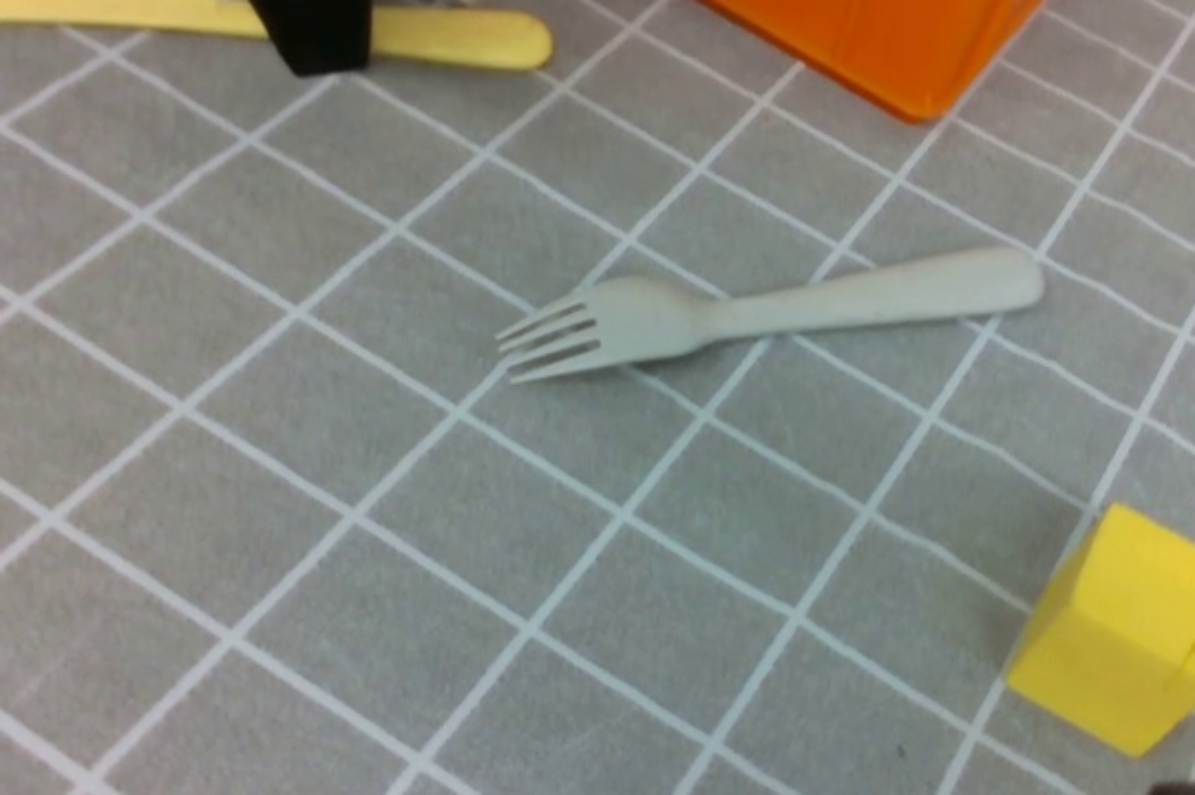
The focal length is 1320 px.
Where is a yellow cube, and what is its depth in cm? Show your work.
Position in the image: (1127, 630)
Endpoints: (1085, 732), (1183, 537)
Size in pixels = sqrt((1183 - 1085)^2 + (732 - 537)^2) = 218 px
Physical size ≈ 5.0 cm
Distance = focal length * physical size / size in pixels = 1320 * 5.0 / 218 = 30.3 cm
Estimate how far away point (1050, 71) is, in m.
0.443
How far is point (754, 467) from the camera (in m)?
0.331
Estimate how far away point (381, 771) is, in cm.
27.1
